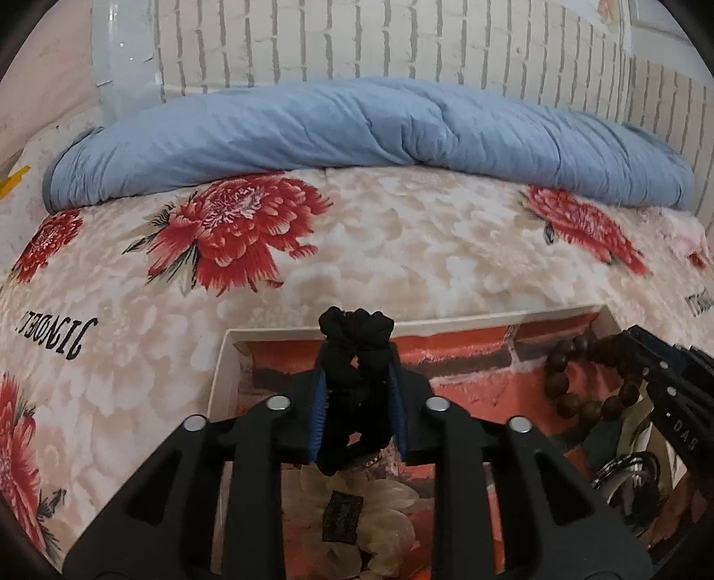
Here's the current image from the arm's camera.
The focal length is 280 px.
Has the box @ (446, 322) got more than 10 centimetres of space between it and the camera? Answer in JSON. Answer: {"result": true}
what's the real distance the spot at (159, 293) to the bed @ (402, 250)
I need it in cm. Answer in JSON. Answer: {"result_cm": 25.9}
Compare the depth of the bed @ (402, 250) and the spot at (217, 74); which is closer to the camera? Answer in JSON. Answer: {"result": "bed @ (402, 250)"}
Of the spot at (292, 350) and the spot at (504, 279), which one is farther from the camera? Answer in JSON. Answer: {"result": "spot at (504, 279)"}
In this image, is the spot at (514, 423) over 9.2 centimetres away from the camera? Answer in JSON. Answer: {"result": false}
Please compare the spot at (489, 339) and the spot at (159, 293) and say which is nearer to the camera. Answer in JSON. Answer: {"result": "spot at (489, 339)"}
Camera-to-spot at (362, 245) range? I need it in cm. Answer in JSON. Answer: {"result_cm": 29.0}
